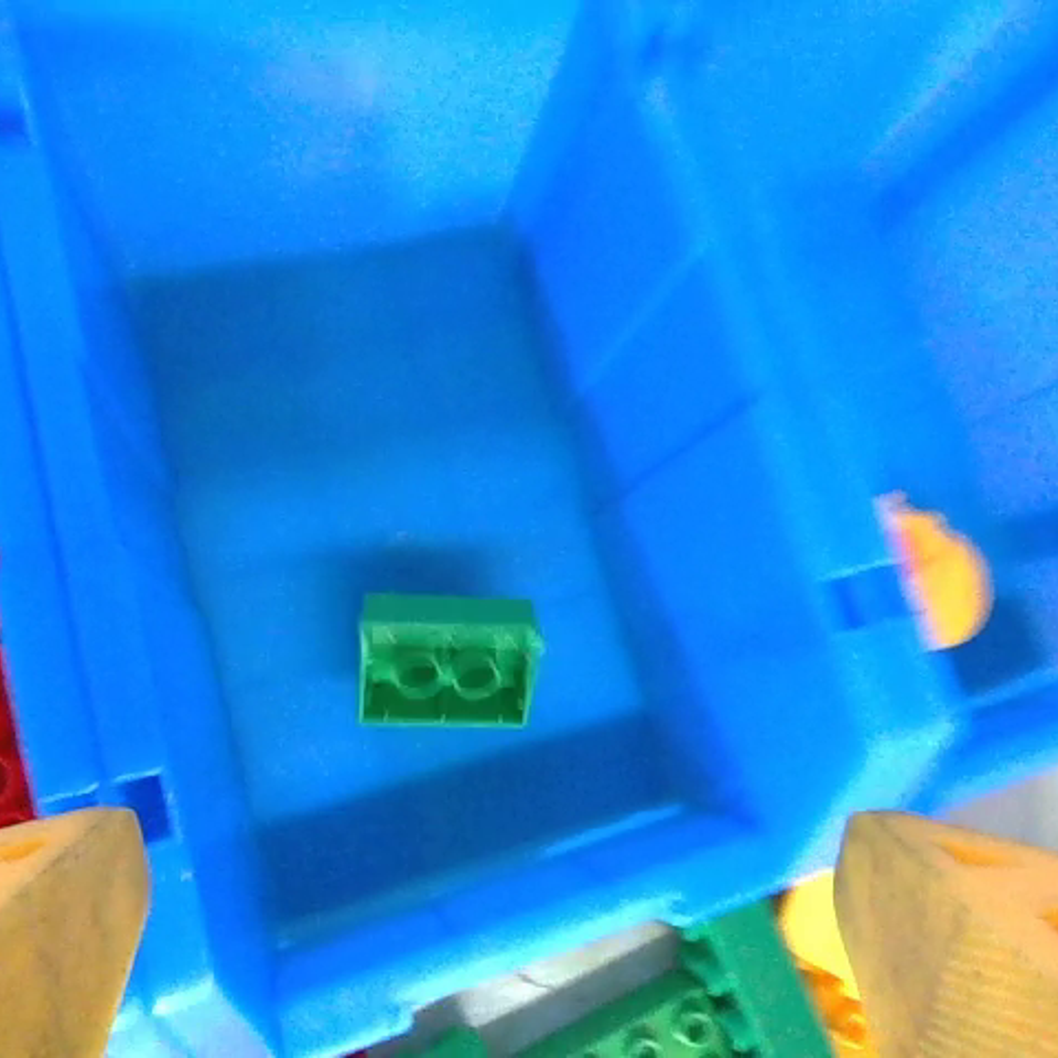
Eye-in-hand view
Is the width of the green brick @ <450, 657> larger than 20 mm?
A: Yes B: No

A

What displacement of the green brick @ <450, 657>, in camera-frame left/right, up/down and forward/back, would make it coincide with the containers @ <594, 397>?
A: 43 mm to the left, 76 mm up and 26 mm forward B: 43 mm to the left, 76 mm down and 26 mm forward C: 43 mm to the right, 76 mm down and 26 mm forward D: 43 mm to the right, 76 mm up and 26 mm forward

D

